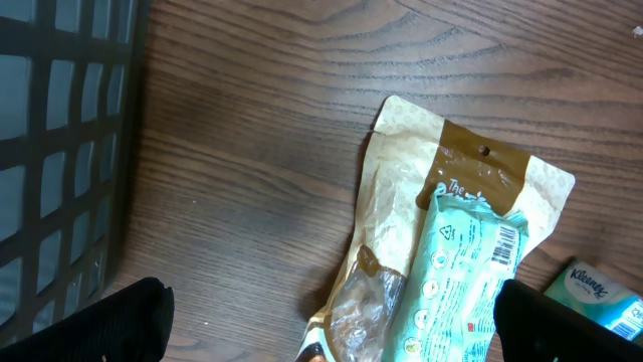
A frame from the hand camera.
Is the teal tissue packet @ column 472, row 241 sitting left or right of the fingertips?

right

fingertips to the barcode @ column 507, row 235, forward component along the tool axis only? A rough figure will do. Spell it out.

four inches

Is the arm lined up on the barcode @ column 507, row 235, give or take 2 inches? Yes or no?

no

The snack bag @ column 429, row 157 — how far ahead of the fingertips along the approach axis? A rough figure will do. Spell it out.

five inches

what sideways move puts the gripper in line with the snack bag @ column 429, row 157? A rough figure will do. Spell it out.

right three inches

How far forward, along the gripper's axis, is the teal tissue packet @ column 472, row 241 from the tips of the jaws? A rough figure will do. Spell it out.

four inches

